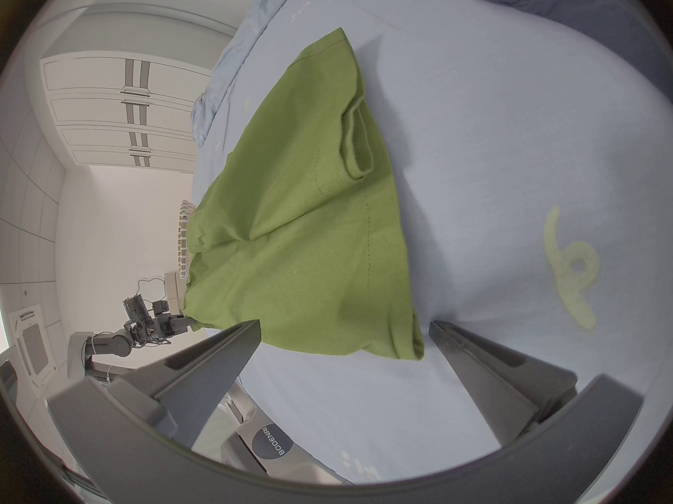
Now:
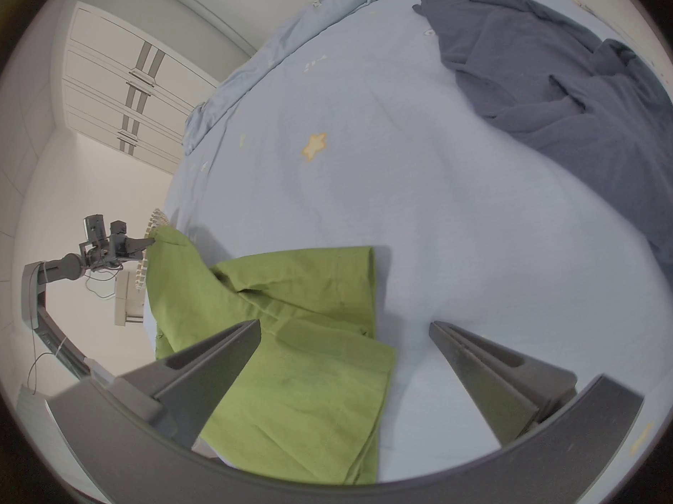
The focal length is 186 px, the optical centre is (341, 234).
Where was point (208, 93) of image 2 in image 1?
[205, 83]
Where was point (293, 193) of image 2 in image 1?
hidden
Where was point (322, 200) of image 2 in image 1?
hidden
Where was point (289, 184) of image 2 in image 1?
hidden
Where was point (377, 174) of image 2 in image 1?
[388, 68]
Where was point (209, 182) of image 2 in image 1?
[225, 156]
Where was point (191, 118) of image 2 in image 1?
[195, 111]
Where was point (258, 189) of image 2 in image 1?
hidden
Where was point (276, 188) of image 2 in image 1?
hidden
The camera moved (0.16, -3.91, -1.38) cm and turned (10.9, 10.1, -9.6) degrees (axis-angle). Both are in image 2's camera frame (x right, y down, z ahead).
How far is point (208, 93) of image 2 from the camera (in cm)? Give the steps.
Same point in image 1: (205, 83)
Lens distortion: too large to triangulate
Depth ≈ 89.2 cm
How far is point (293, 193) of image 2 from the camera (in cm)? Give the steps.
Same point in image 1: hidden, so can't triangulate
Depth ≈ 17.4 cm
